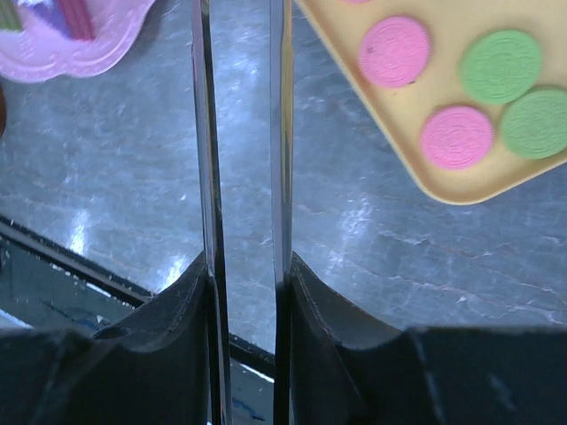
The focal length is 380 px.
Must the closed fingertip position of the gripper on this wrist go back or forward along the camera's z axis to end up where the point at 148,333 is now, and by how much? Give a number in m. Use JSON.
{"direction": "back", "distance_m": 0.077}

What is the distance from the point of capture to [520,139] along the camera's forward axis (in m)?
0.26

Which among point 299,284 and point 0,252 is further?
point 0,252

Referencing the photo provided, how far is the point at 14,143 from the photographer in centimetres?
36.4

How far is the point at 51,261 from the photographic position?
42.1 cm

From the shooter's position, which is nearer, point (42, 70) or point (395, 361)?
point (395, 361)

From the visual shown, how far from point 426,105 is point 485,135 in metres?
0.04

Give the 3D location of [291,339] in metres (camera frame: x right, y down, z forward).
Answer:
(0.002, 0.033, 0.098)

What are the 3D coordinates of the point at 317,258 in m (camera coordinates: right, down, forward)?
(0.029, 0.040, 0.340)

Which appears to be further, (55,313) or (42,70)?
(55,313)

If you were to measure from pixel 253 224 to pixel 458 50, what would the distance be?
20.1 centimetres

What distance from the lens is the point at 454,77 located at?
0.854 ft

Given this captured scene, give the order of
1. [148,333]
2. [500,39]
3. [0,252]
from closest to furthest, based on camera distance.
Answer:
1. [148,333]
2. [500,39]
3. [0,252]

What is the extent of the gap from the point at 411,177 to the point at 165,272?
0.25 meters

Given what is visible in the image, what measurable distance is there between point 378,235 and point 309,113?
0.374 ft

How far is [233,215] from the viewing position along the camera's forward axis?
0.34 m

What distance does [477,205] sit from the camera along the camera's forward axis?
29.4 centimetres

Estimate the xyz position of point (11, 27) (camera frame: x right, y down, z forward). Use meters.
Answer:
(-0.224, -0.152, 0.296)

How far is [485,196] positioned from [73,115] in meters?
0.35

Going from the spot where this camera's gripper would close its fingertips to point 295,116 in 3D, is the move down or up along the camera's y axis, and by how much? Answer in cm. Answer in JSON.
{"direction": "up", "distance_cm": 9.2}

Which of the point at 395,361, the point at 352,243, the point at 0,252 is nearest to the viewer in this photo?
the point at 395,361

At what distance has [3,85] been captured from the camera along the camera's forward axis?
33.9 centimetres

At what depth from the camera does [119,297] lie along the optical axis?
0.42 metres

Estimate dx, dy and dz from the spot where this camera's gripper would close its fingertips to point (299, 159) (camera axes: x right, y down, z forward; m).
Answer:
(0.025, -0.060, 0.160)

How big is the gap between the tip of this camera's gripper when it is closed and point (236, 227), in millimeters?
199

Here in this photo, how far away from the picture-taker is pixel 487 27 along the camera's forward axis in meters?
0.25
